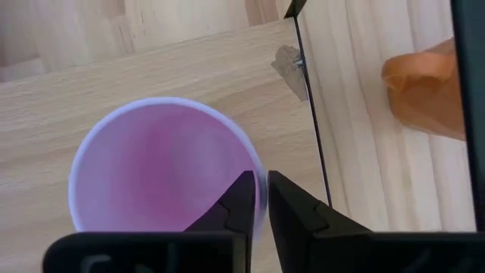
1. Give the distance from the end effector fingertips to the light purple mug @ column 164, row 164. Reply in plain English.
About 76 mm straight-line.
